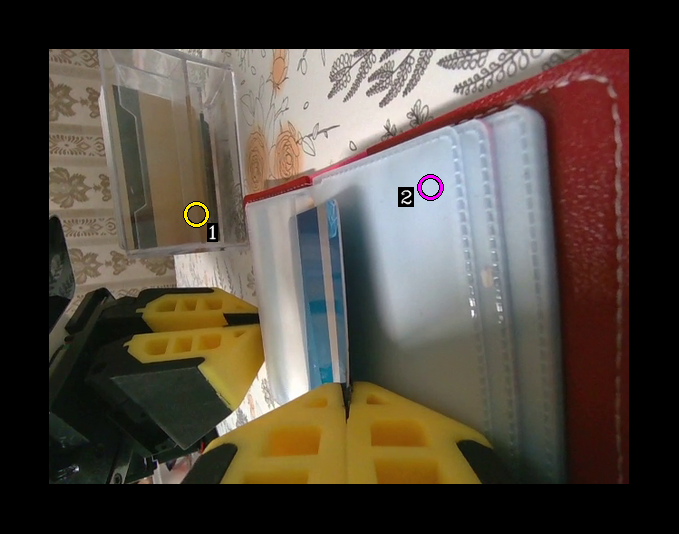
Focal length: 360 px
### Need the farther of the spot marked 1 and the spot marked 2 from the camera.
The spot marked 1

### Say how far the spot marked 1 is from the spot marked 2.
175 mm

